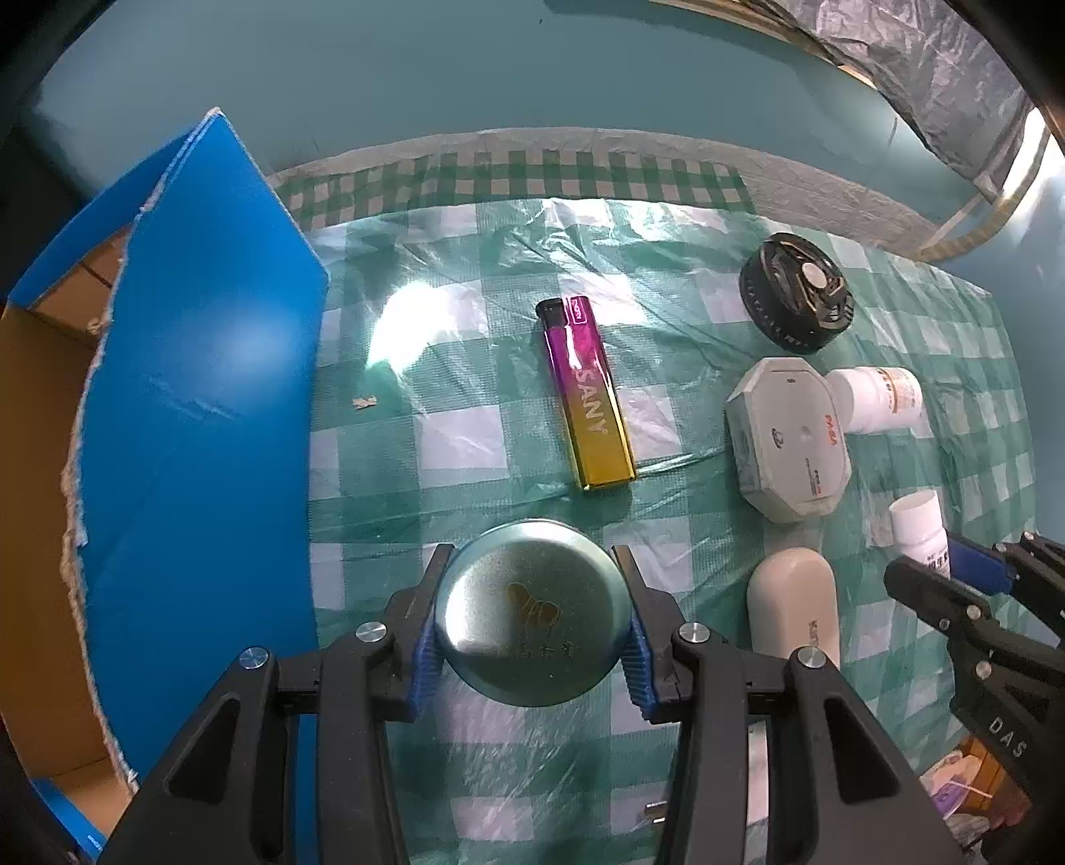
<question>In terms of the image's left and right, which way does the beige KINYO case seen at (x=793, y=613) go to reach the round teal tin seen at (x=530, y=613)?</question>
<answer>Left.</answer>
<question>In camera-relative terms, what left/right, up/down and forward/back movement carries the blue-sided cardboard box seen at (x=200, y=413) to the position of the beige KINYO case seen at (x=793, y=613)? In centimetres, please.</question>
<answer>Right: 18.8 centimetres, then down: 7.0 centimetres, then forward: 3.1 centimetres.</answer>
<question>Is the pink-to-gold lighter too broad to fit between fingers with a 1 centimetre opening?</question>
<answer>Yep.</answer>
